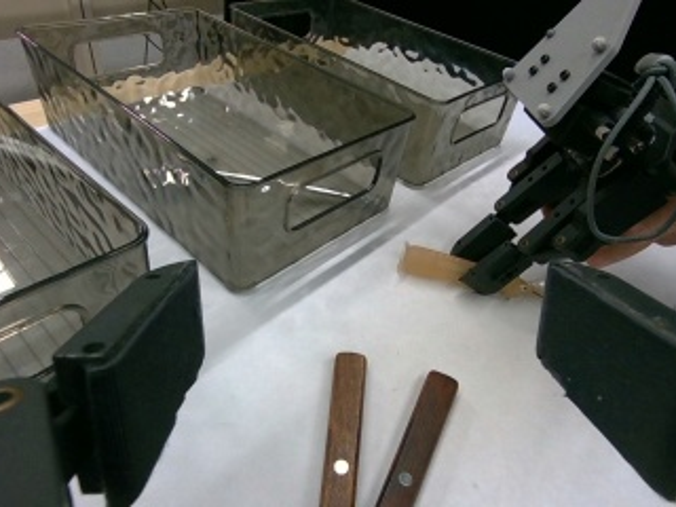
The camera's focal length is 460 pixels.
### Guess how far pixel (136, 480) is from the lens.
7.0 centimeters

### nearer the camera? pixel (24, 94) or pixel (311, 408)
pixel (311, 408)

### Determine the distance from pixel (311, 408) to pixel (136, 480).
15.8 centimeters

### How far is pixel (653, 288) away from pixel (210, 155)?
35.0 centimeters

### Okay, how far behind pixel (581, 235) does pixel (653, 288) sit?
8.9 centimeters

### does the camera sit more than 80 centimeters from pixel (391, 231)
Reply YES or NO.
NO

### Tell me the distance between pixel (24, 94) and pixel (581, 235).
51.9 centimeters

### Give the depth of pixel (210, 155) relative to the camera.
37.5 centimeters

